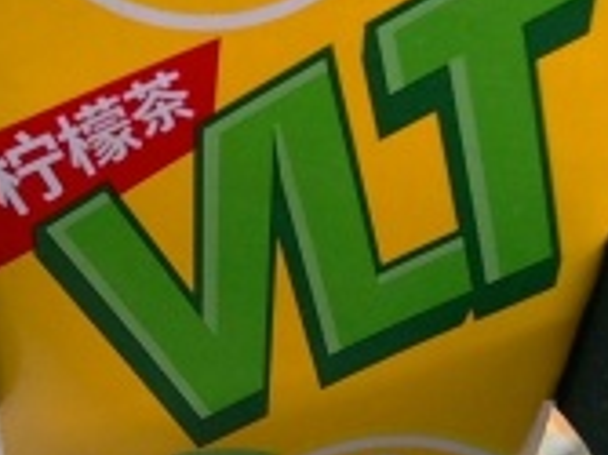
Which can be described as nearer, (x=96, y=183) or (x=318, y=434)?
(x=96, y=183)

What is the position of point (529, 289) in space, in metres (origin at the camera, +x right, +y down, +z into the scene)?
(0.022, 0.006, 0.082)

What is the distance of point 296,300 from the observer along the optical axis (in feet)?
0.252

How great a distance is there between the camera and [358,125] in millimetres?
68

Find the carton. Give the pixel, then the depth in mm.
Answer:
(311, 169), 69 mm

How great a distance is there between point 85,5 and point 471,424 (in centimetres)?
6.1

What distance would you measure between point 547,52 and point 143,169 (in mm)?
35

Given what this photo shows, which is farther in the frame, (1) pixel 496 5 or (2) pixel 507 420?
(2) pixel 507 420

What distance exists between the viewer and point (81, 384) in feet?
0.261

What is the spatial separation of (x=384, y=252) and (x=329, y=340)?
0.037ft

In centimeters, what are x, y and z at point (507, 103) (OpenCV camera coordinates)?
(1.7, -1.1, 7.0)

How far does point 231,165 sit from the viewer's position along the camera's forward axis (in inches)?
2.66

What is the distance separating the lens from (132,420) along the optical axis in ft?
0.270

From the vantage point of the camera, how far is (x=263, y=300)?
76 millimetres

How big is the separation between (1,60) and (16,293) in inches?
0.95

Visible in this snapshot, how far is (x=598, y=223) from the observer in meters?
0.079

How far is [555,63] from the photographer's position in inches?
2.70
